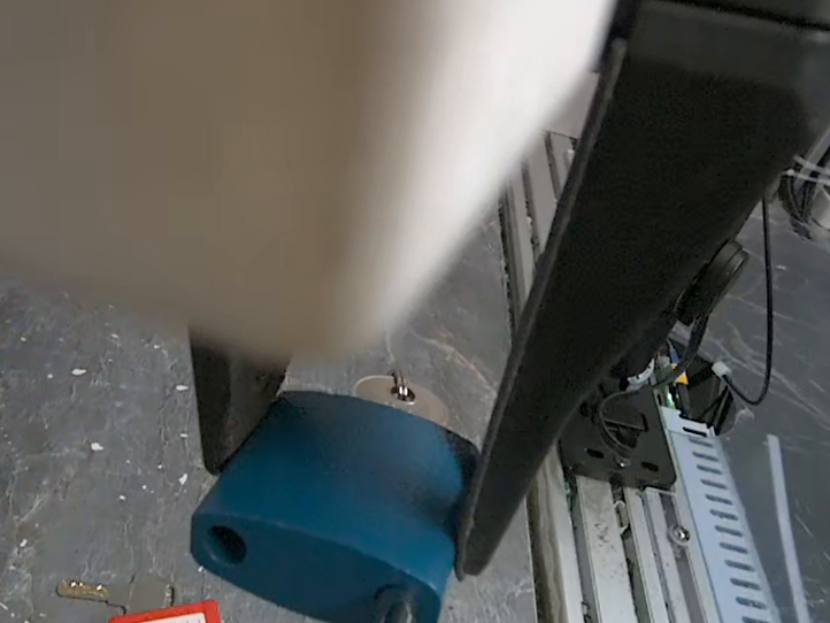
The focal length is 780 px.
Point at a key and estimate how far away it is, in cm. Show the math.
Pixel: (141, 592)
Endpoints: (55, 592), (174, 592)
Size in pixels = 174 - 55 = 119 px
True size ≈ 5.1 cm
Distance from the camera = focal length * true size / size in pixels = 780 * 5.1 / 119 = 33.4 cm
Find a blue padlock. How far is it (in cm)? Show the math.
Pixel: (325, 521)
Endpoints: (222, 474), (456, 543)
Size in pixels = sqrt((456 - 222)^2 + (543 - 474)^2) = 244 px
True size ≈ 3.6 cm
Distance from the camera = focal length * true size / size in pixels = 780 * 3.6 / 244 = 11.5 cm
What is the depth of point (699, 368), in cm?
55.7
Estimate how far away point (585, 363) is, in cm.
9.3
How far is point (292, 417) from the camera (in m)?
0.12
